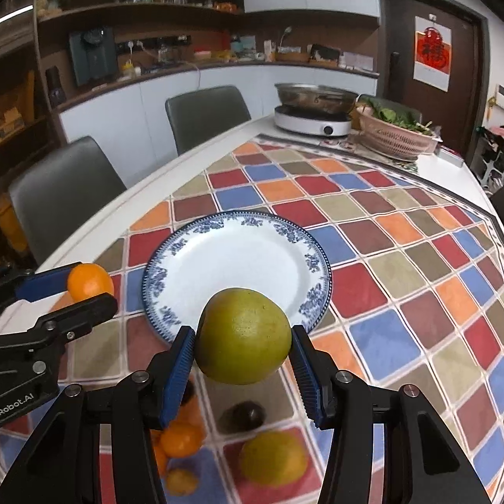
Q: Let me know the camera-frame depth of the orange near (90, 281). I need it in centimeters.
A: 12.7 cm
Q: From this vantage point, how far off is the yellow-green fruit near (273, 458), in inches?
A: 4.6 in
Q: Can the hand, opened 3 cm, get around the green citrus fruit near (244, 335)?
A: no
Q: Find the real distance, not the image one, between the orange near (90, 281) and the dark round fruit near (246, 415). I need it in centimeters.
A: 14.6 cm
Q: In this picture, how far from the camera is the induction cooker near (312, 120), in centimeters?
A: 54.4 cm
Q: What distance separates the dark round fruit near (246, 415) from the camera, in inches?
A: 6.2 in
